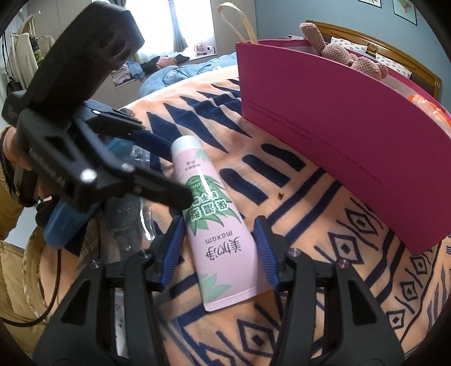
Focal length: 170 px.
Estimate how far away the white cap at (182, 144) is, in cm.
16.5
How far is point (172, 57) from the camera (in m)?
1.782
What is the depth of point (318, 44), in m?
0.191
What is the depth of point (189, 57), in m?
1.965
